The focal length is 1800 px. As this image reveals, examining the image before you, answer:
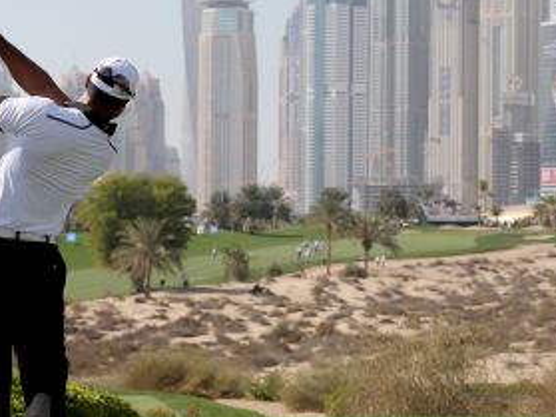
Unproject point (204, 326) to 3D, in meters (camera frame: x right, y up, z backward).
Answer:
(-2.59, -4.14, -63.79)

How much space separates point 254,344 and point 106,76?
1869 inches

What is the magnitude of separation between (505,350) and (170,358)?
37.0 feet

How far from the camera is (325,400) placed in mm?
27548

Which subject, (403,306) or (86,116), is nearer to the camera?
(86,116)

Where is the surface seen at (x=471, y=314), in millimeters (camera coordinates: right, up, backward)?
(7578, -4142, -70587)

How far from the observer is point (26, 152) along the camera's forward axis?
8.23 meters

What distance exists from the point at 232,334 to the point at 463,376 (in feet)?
127

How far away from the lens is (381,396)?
22.3 metres

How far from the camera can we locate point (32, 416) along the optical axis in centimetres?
852

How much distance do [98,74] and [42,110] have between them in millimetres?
338

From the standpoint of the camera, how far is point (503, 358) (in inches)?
1767

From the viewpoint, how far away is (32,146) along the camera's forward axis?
8205 mm

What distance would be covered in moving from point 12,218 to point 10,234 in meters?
0.08

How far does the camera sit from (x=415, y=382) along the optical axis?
72.4 feet

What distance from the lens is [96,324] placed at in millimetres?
65144

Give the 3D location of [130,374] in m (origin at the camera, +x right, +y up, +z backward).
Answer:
(-2.80, -3.14, -34.48)

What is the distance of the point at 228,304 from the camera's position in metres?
75.5

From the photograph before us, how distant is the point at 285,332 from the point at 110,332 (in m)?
6.86
